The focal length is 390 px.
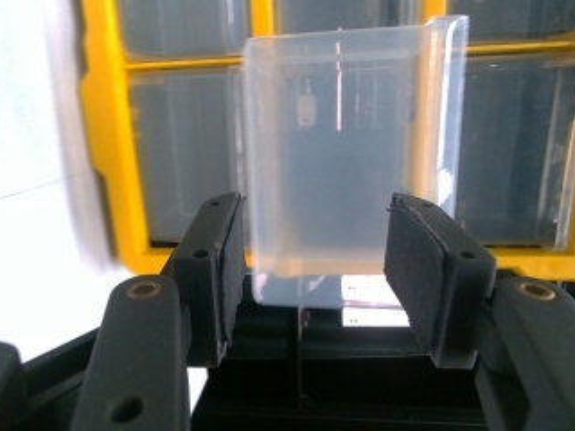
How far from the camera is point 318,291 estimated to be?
0.172 metres

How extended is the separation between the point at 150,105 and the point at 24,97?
0.070m

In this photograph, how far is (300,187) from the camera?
0.167 metres

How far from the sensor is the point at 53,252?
0.705 ft

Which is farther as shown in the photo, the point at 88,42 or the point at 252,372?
the point at 252,372

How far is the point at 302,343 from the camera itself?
1292mm

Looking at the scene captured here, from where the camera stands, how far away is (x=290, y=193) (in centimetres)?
16.8

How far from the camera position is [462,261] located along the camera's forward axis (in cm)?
7.3

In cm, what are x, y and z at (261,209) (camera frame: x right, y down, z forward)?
(-1.1, -0.3, 16.8)

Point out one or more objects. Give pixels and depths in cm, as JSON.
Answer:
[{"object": "protruding drawer", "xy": [345, 135], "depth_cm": 16.1}]

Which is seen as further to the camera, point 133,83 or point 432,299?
point 133,83

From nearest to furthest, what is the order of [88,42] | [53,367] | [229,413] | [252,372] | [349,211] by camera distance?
[53,367], [349,211], [88,42], [229,413], [252,372]

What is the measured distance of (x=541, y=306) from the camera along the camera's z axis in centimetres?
6.4

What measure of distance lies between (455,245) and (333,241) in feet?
0.308

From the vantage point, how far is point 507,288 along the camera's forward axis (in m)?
0.070

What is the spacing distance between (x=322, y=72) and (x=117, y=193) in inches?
6.38

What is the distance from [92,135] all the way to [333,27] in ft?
0.526

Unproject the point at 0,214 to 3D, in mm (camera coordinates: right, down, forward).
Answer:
(-134, 0, 180)
